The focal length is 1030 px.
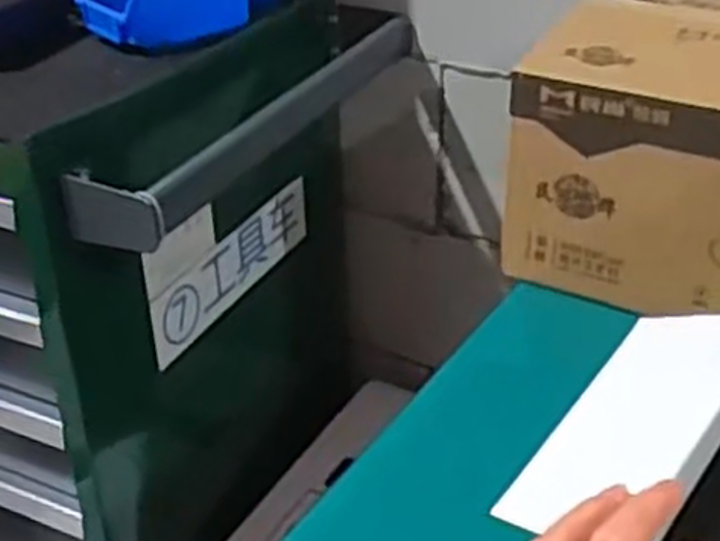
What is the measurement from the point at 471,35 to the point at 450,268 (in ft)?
1.011

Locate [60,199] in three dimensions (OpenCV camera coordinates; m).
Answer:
(-0.217, -0.051, 0.734)

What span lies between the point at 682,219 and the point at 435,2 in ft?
1.387

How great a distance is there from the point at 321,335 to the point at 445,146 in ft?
0.940

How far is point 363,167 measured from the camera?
1173 millimetres

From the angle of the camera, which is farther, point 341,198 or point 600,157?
point 341,198

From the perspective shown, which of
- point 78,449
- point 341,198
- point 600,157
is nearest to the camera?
point 600,157

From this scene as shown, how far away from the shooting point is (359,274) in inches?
48.85

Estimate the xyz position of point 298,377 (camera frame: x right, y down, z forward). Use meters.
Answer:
(-0.073, 0.127, 1.219)

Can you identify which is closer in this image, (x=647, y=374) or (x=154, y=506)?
(x=647, y=374)

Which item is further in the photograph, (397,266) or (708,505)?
(397,266)

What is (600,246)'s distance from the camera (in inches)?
29.29

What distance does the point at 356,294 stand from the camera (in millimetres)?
1248

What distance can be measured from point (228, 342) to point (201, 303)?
216 millimetres

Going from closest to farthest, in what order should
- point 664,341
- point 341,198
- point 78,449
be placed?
point 664,341
point 78,449
point 341,198

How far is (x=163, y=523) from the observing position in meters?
1.090

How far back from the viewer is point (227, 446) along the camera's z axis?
3.780ft

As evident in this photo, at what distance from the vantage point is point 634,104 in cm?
68.0

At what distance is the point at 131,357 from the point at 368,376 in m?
0.348

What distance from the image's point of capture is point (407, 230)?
1.213 metres

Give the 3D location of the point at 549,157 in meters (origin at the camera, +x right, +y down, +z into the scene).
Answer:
(0.134, -0.081, 0.735)

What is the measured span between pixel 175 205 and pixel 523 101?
25.9 cm

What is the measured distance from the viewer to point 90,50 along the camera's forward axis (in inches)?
34.81
